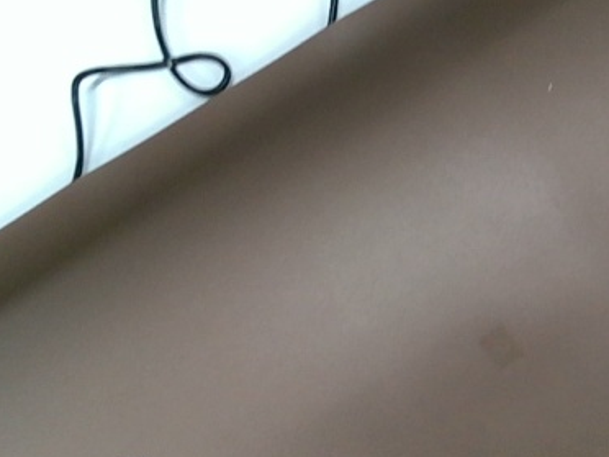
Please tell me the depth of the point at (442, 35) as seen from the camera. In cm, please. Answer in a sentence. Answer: The point at (442, 35) sits 48.8 centimeters from the camera.
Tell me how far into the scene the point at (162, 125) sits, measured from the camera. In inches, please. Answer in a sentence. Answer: Along the camera's viewing axis, the point at (162, 125) is 21.0 inches out.
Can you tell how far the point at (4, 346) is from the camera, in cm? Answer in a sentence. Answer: In this image, the depth of the point at (4, 346) is roughly 54.6 centimeters.
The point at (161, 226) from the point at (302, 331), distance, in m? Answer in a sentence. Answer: The real-world distance between the point at (161, 226) and the point at (302, 331) is approximately 0.142 meters.
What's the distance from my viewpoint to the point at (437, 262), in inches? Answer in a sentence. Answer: The z-distance from the camera to the point at (437, 262) is 18.7 inches.
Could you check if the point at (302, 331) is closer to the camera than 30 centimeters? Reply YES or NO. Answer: NO
